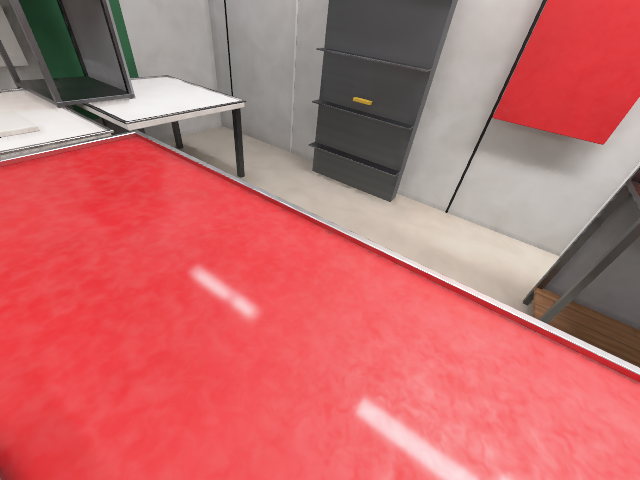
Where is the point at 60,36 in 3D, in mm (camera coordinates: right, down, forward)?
(-2295, -1800, 2483)

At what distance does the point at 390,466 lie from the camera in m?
0.546

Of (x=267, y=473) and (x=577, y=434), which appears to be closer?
(x=267, y=473)

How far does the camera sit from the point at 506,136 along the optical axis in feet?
7.923

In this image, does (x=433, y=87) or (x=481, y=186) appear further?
(x=481, y=186)

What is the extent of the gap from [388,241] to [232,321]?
196.5cm

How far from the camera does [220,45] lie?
11.938 ft

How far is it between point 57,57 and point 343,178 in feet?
9.464

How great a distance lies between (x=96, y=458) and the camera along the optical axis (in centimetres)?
50.8

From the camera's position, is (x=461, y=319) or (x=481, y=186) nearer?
(x=461, y=319)

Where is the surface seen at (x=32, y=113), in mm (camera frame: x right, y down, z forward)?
(-1949, -858, 1903)

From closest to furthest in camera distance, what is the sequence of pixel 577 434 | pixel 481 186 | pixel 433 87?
1. pixel 577 434
2. pixel 433 87
3. pixel 481 186

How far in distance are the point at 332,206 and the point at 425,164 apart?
106.0cm

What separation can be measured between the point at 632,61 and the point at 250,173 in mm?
3156

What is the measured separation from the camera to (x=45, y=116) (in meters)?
1.888

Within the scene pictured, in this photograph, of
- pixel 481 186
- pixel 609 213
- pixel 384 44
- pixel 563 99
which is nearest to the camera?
pixel 609 213

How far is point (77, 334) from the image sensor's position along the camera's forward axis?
26.83 inches

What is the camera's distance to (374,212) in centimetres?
287.0

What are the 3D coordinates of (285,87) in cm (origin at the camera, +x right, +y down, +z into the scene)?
(-41.8, -184.6, 339.8)

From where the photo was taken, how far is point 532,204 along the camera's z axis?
2.547 metres

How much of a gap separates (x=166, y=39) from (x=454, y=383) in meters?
4.233

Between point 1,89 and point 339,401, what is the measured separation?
3.630 meters

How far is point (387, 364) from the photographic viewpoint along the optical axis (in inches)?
27.86
